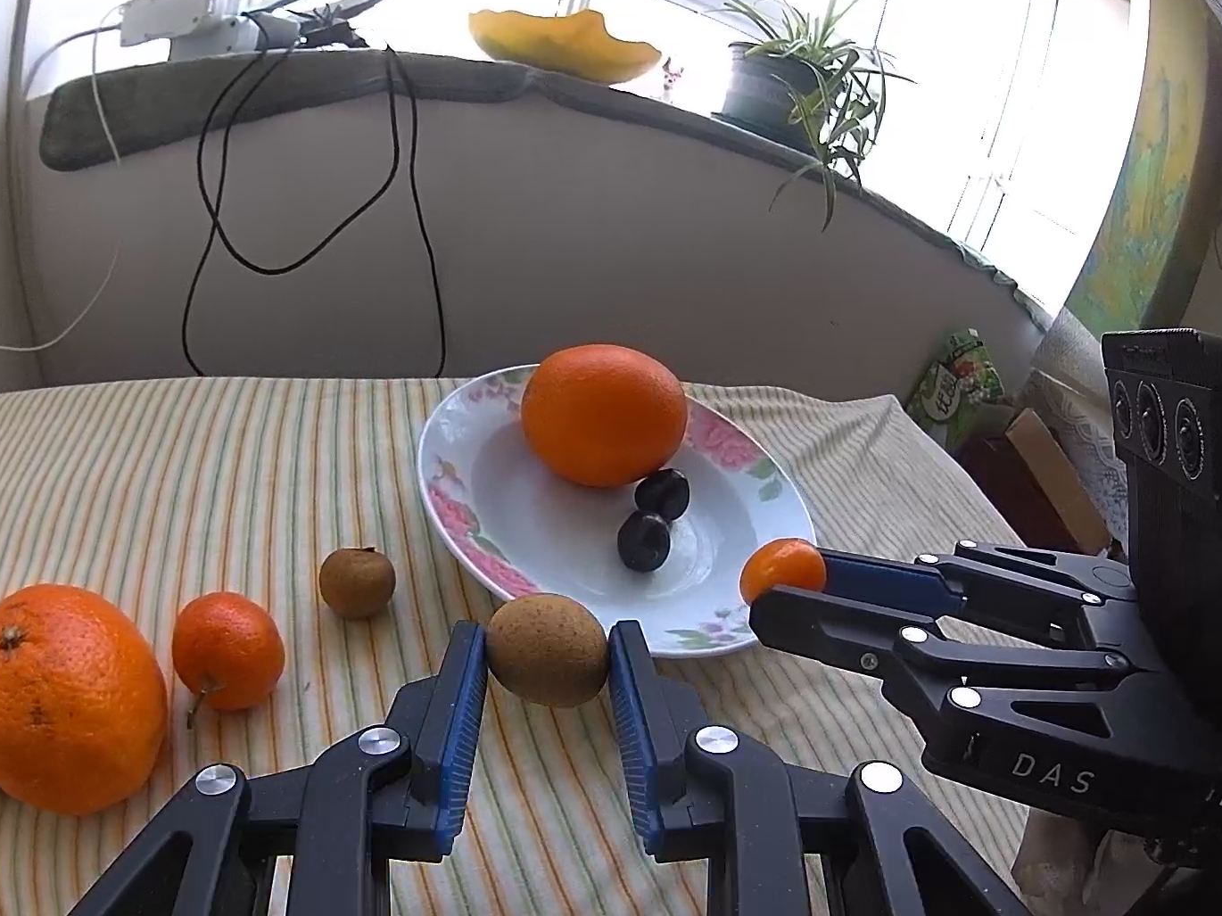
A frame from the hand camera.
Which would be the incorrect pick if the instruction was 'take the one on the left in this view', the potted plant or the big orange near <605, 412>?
The potted plant

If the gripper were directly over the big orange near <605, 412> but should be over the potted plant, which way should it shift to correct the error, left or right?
Right

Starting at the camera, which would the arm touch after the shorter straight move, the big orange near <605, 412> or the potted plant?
The big orange

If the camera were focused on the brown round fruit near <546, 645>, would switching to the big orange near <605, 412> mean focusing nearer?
No

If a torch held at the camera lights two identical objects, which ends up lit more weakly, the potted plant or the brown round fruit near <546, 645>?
The potted plant

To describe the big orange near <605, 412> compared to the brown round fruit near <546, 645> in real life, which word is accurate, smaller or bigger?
Bigger

